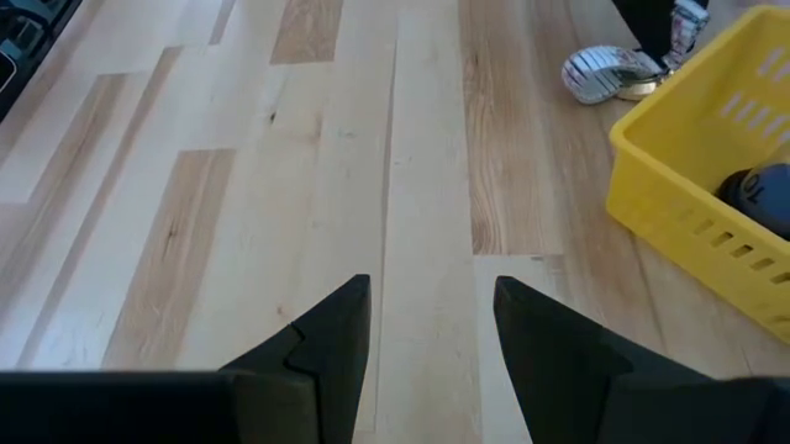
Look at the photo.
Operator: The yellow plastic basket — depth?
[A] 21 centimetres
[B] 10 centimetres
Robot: [A] 21 centimetres
